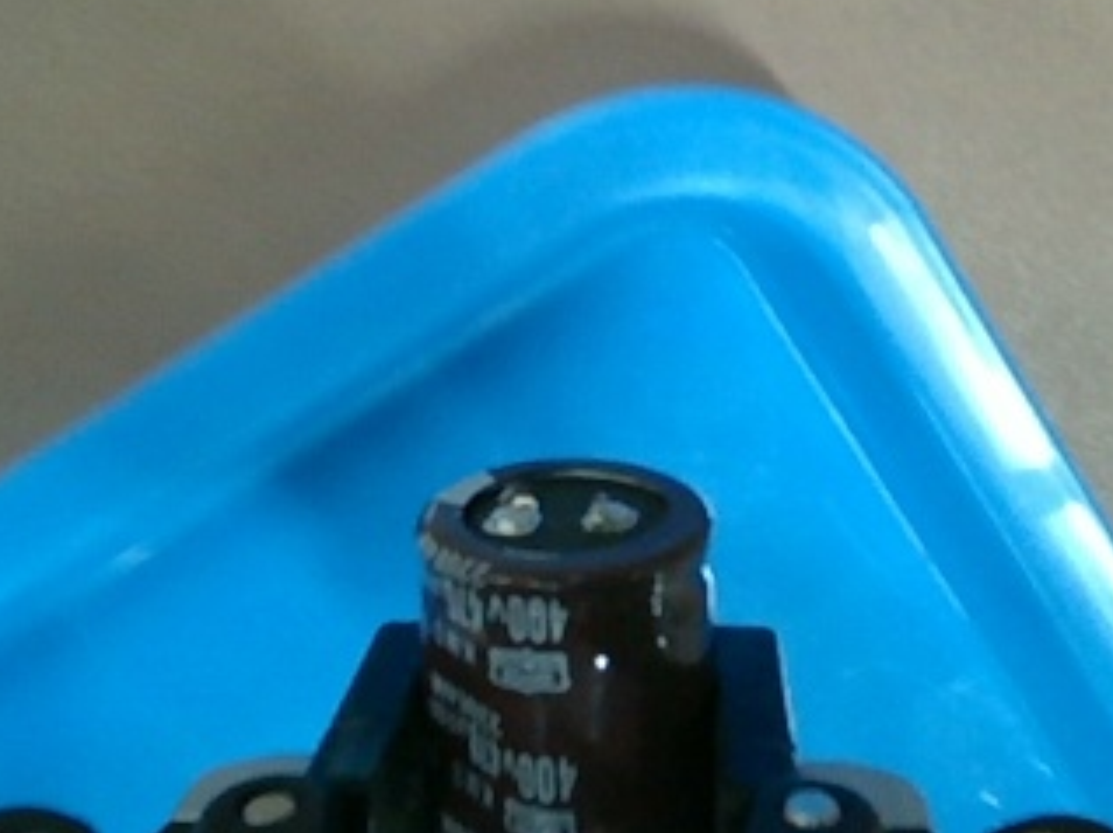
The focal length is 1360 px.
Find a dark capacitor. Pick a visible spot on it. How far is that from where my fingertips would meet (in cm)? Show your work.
Where the fingertips would meet: at (573, 752), depth ≈ 16.4 cm
Dark capacitor: at (558, 736), depth ≈ 12.7 cm
Forward = object depth - fingertip depth = 12.7 - 16.4 = -3.7 cm
Right of the fingertips ≈ 0.1 cm
Down from the fingertips ≈ -1.6 cm
Total distance = √(forward² + right² + down²) = √((-3.7)² + 0.1² + (-1.6)²) = 4.0 cm
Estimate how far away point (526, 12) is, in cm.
19.4
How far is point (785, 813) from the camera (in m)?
0.117
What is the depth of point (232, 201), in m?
0.197
